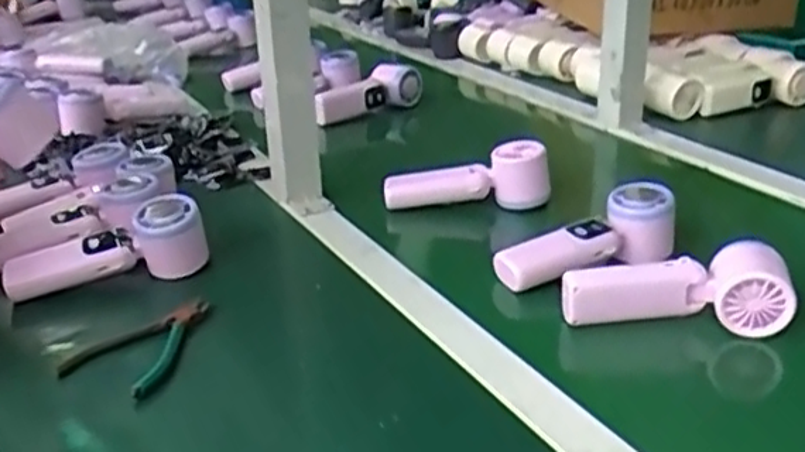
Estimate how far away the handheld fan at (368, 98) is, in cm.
115.7
